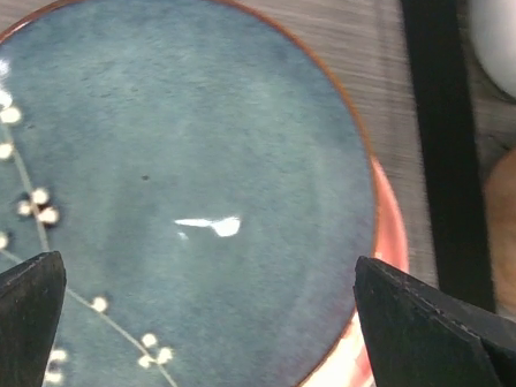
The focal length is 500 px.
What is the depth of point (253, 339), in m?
0.24
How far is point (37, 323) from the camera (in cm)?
12.7
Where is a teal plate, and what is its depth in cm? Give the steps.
Position in the image: (146, 145)
Edge pixels: (2, 34), (301, 382)
Span in pixels = sqrt((301 - 2)^2 + (382 - 34)^2) = 459 px
Physical span: about 21.0 cm
Depth = focal length * physical span / span in pixels = 500 * 21.0 / 459 = 22.9 cm
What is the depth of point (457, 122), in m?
0.28
